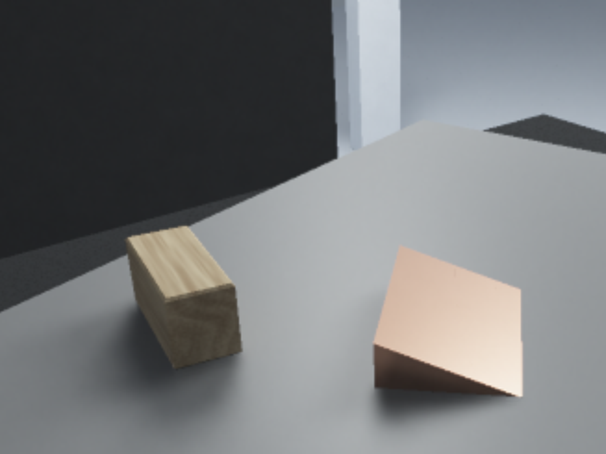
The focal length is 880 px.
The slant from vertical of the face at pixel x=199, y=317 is 0°.
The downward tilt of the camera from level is 23°.
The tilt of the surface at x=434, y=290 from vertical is 70°.
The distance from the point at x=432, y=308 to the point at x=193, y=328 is 101 millimetres.
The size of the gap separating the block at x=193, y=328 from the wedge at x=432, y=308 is 59 millimetres.
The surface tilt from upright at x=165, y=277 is 89°.
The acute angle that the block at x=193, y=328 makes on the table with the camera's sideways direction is 67°.
